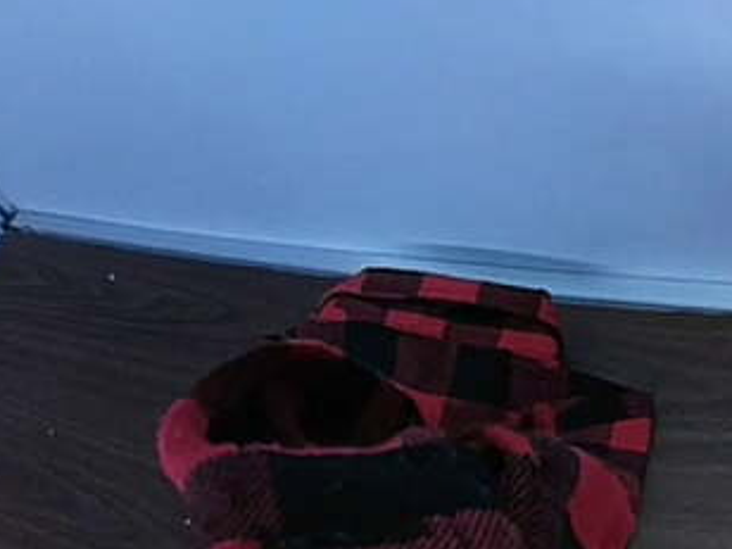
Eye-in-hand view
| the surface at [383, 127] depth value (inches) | 20 |
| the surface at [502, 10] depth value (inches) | 16 |
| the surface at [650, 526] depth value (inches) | 17 |
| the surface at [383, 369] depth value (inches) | 20 |
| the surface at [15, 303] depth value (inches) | 29 |
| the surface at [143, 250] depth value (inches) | 29 |
